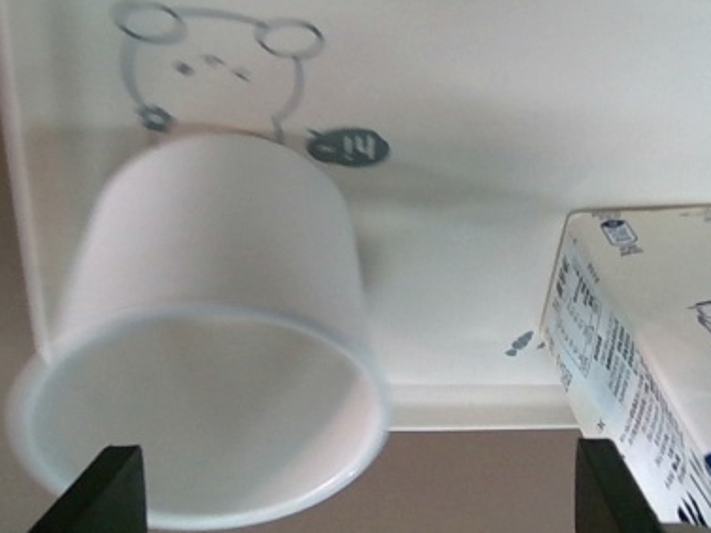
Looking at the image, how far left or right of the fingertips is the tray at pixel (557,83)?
The arm's lateral step to align the jaws with the tray at pixel (557,83) is 6.0 cm to the right.
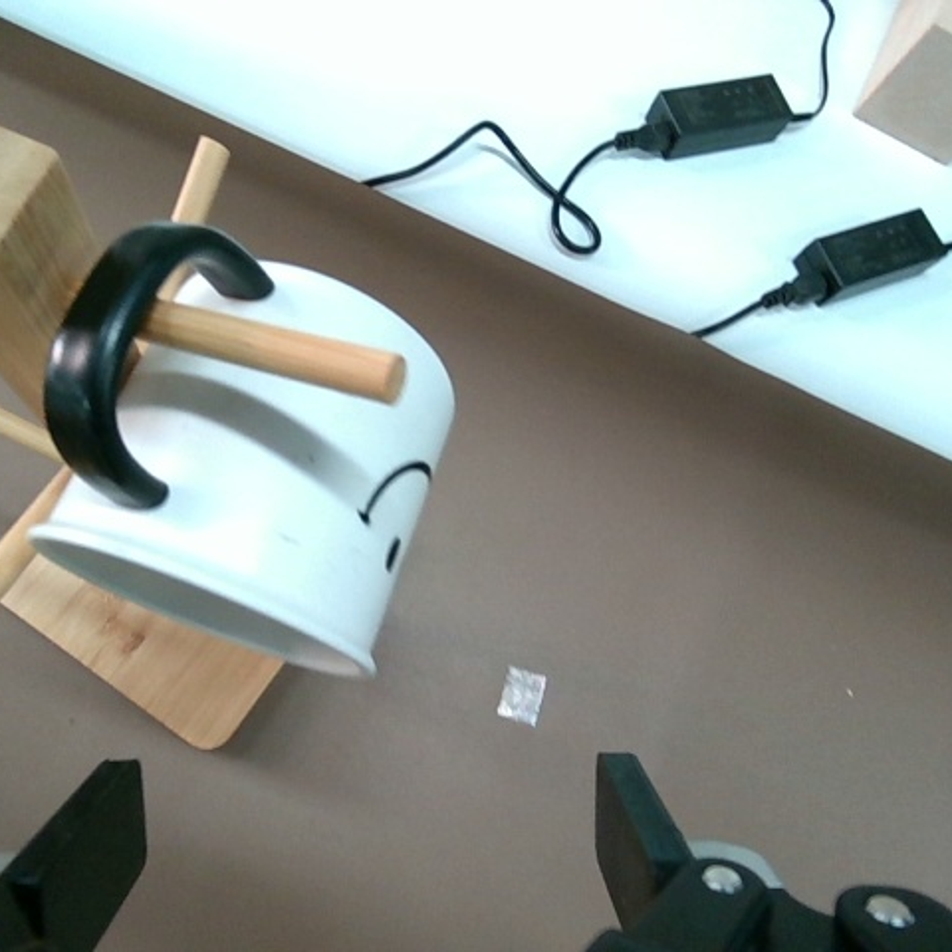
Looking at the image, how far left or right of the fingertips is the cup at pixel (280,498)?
The arm's lateral step to align the jaws with the cup at pixel (280,498) is 2.1 cm to the left.
